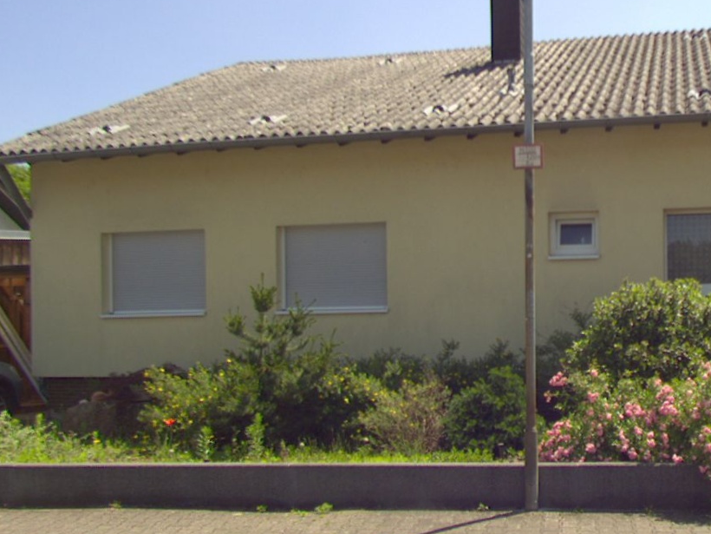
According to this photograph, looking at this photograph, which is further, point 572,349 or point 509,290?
point 509,290

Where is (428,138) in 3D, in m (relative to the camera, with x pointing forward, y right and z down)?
(11.35, 0.97, -1.62)

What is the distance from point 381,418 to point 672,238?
4960 mm

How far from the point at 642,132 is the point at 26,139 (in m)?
9.09

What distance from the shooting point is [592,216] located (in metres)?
11.3

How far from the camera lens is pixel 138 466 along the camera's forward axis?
8.83 m

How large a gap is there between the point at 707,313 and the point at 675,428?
57.6 inches

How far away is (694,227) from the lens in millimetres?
10993

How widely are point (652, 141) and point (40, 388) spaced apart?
36.6 feet

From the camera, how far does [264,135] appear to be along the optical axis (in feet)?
39.3

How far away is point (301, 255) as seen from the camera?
41.5 feet

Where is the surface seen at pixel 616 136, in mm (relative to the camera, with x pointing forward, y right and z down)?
(11011, 3394, -1668)

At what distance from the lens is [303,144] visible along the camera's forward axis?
39.6 ft

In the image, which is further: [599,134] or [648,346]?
[599,134]

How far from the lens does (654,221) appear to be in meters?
10.7

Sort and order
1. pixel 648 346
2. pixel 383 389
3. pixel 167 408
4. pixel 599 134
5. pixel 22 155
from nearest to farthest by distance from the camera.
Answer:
pixel 648 346 → pixel 383 389 → pixel 167 408 → pixel 599 134 → pixel 22 155

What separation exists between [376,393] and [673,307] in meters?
3.25

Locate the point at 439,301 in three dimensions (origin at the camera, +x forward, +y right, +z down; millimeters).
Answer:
(11688, 1144, 457)

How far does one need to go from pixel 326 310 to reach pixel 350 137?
2359mm

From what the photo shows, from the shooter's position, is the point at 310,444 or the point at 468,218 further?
the point at 468,218

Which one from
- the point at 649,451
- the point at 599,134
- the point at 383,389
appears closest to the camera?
the point at 649,451

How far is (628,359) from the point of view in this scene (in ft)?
25.8

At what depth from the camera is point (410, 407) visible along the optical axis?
892 centimetres
